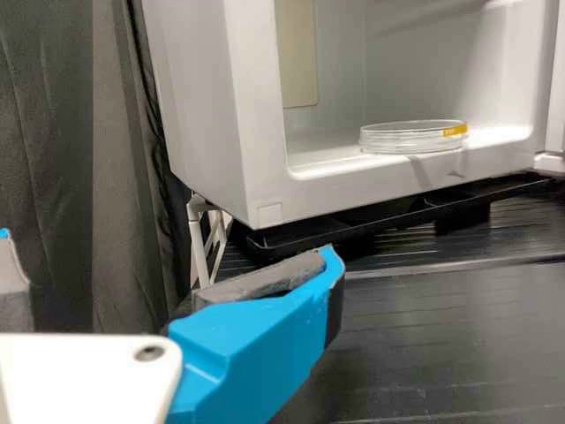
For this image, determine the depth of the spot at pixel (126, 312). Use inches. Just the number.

41.1

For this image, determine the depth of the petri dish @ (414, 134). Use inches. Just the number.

12.9

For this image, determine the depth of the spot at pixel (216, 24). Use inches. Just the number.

9.9

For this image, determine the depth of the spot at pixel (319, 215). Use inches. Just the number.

13.1

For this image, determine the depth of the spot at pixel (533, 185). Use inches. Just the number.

15.5

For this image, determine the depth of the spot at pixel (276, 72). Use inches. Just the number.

10.2

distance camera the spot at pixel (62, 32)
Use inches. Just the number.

30.8

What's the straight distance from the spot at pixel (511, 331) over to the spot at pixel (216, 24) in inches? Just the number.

9.6

